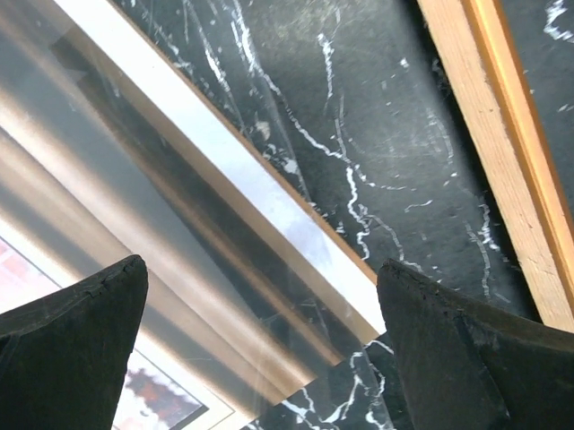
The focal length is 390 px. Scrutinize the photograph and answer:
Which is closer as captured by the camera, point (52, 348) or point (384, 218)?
point (52, 348)

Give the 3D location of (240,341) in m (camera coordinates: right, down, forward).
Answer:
(-0.027, 0.073, 0.222)

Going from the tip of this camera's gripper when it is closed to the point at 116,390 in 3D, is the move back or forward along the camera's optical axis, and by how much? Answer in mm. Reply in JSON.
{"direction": "back", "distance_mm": 32}

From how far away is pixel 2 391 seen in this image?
0.214ft

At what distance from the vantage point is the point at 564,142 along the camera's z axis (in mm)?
189

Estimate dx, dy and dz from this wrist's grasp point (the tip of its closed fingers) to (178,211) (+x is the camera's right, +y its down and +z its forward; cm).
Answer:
(-4.6, -2.1, 4.7)

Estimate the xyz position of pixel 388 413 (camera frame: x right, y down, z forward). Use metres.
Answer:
(0.064, 0.126, 0.247)

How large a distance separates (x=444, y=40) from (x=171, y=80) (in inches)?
4.68

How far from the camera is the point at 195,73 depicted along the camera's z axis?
17.7cm

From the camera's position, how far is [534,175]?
0.566ft

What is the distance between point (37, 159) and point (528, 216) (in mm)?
236

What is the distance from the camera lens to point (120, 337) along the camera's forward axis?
119 millimetres

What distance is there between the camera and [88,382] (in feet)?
0.320

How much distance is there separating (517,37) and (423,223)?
0.092 m

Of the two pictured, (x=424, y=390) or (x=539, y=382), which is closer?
(x=539, y=382)

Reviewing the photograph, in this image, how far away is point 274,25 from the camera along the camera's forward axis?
0.171m

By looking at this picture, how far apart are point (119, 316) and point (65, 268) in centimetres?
11.2

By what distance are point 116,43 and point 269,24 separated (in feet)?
0.227

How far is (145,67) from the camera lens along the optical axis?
6.81 inches

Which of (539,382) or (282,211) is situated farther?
(282,211)

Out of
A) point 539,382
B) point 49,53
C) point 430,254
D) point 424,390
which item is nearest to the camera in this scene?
point 539,382

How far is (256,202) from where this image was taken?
19.4cm

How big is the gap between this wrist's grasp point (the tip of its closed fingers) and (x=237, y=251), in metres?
0.057

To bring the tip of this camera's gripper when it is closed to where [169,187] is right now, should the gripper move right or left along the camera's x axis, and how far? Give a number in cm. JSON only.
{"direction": "left", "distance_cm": 4.9}

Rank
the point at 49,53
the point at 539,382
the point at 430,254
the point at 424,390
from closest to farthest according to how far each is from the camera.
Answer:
the point at 539,382
the point at 424,390
the point at 49,53
the point at 430,254

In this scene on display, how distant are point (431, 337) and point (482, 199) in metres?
0.120

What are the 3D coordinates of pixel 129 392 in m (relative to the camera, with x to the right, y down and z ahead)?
(-0.099, 0.112, 0.236)
